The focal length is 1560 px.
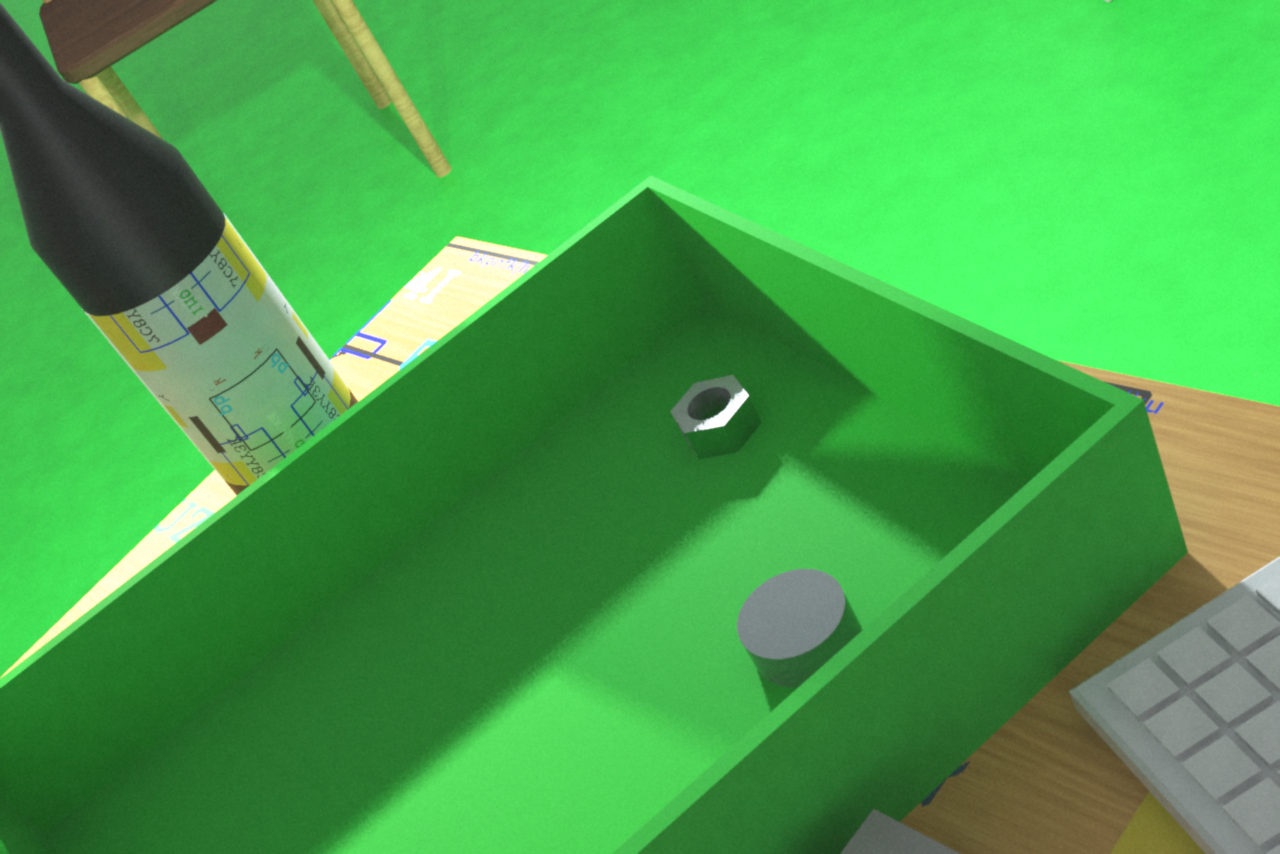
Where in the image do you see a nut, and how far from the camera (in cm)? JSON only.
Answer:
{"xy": [716, 417], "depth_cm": 66.9}

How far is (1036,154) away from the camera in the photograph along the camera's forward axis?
1.925 meters

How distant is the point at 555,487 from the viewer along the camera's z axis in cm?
70.9

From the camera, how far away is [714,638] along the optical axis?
1.970 ft

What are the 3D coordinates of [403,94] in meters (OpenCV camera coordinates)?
(-0.375, -0.527, 2.467)

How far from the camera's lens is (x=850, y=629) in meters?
0.564

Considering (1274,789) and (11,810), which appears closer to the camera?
(1274,789)

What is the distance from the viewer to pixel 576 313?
0.728 metres

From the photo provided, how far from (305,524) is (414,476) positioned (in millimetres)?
54

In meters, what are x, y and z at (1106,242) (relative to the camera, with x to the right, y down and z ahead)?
(0.525, -0.208, 1.751)

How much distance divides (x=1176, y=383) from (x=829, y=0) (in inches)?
43.93

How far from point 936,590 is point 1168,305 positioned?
1.261 m

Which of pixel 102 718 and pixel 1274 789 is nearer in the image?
pixel 1274 789

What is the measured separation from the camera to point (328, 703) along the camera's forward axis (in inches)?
26.22

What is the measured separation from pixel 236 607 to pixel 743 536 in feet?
0.757

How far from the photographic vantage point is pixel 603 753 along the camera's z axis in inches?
22.90

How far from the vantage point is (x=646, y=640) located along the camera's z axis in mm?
615

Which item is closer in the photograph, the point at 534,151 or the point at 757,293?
the point at 757,293
